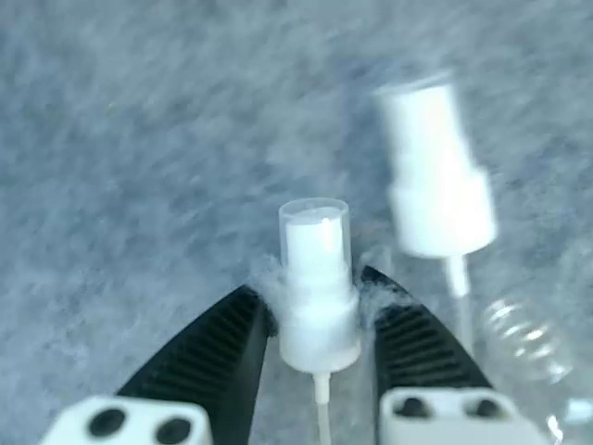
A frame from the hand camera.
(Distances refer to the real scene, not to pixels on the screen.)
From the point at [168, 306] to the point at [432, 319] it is 8.0 centimeters.
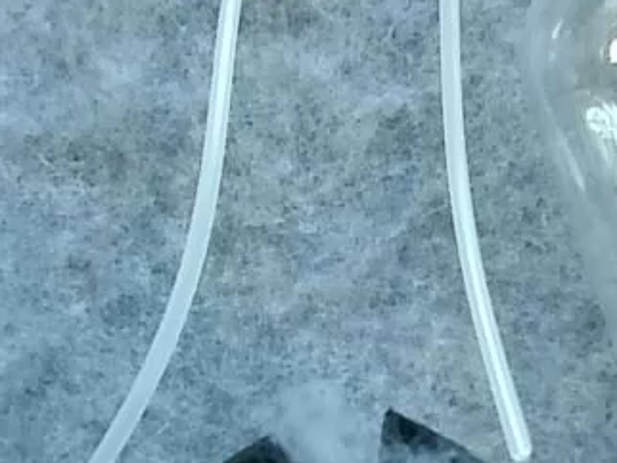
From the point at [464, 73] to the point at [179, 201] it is 5.0 centimeters.
